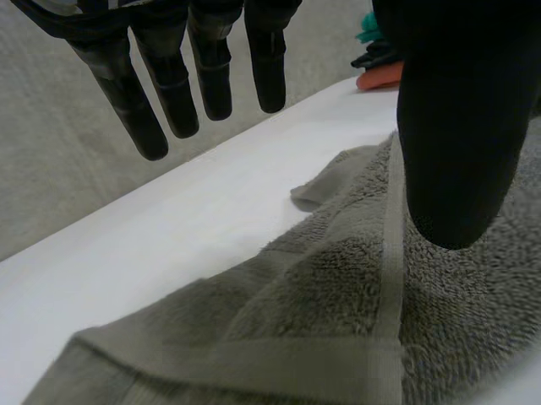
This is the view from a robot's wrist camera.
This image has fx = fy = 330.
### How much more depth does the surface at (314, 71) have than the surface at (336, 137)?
390 mm

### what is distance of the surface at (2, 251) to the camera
508 mm

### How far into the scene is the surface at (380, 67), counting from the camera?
560 mm

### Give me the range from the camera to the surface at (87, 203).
569 mm

